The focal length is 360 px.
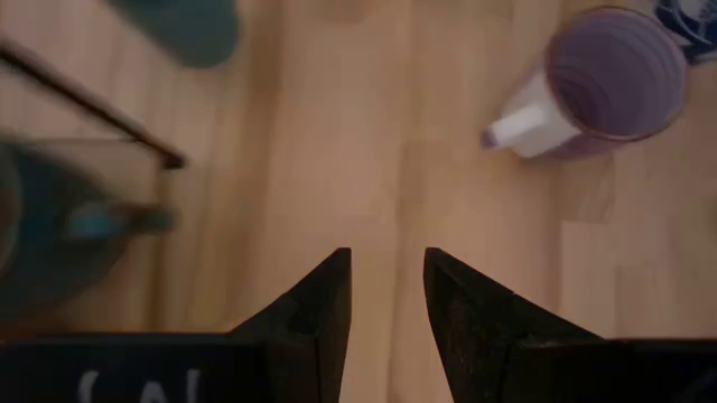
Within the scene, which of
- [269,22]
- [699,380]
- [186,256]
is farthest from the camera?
[269,22]

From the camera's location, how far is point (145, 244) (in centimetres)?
26.5

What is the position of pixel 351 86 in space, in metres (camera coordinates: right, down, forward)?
(-0.009, -0.105, 0.320)

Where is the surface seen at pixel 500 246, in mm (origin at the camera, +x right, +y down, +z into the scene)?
(117, 35, 305)

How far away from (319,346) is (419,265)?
0.813 ft

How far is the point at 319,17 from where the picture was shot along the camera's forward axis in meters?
0.328

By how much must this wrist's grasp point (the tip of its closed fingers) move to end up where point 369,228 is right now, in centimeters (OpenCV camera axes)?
(-0.3, 0.0, 19.4)

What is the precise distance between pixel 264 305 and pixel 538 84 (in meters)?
0.253

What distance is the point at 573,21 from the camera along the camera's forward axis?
0.221 metres

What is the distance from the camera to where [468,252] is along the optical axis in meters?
0.303

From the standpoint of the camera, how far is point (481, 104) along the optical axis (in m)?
0.321

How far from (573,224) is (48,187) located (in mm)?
357

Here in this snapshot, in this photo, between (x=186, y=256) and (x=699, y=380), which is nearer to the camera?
(x=699, y=380)

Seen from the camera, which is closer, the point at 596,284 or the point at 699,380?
the point at 699,380

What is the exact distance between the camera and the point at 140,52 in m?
0.317

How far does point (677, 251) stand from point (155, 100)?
46.9 cm

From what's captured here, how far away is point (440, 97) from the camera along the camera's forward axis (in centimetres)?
32.1

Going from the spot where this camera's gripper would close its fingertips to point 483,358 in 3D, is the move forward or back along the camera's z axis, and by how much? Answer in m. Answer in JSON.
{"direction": "back", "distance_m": 0.040}

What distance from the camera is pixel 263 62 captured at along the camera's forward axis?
0.320 m

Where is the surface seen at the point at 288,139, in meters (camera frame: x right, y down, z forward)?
(-0.062, -0.057, 0.311)

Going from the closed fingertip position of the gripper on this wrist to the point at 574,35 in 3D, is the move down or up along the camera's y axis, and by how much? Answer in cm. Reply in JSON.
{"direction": "up", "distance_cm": 12.8}

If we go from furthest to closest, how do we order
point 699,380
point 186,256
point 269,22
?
1. point 269,22
2. point 186,256
3. point 699,380

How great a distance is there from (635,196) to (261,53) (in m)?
0.353

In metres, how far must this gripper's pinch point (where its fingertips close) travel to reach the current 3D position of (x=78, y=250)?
0.170

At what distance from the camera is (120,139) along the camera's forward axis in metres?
0.305

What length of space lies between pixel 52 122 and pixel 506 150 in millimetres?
390
